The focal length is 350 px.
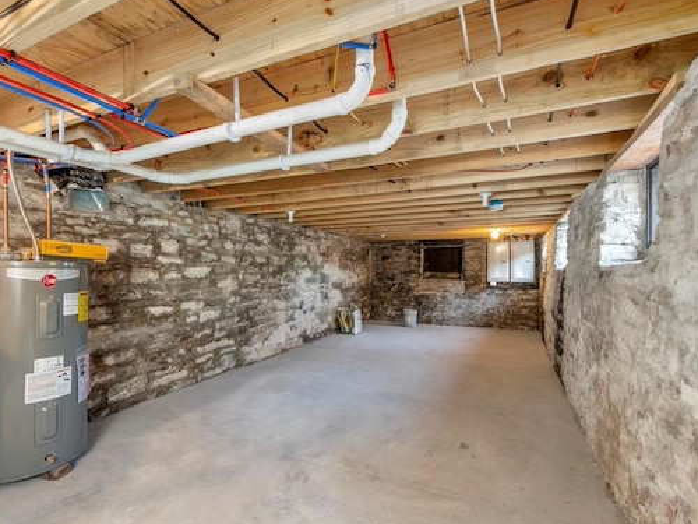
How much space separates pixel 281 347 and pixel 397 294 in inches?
152

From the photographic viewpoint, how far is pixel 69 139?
78.2 inches

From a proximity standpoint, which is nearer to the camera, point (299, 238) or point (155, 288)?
point (155, 288)

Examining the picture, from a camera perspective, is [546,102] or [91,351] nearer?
[546,102]

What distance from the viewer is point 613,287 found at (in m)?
2.02

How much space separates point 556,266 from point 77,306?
17.0 ft

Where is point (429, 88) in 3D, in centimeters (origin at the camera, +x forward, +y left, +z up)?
(140, -32, 68)

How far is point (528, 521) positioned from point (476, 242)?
6.41 metres

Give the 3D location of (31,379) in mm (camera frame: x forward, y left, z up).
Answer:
(1834, 1688, -625)

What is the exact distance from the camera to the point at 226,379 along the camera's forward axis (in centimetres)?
372

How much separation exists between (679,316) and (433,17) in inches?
56.9

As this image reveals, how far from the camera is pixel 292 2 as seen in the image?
115 centimetres

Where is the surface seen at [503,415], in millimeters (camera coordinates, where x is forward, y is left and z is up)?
(2867, -1267, -1266)

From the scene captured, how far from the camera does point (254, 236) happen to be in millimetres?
4499

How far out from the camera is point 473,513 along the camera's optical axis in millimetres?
1708

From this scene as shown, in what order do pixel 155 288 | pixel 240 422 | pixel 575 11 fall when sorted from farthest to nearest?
pixel 155 288 → pixel 240 422 → pixel 575 11

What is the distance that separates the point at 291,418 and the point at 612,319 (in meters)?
2.31

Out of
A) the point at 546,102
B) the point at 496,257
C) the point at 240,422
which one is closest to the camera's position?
the point at 546,102

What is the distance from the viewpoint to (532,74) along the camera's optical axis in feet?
5.18

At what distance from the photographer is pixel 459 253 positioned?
25.6 ft

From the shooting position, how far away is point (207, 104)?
147 centimetres

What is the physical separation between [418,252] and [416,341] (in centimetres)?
276
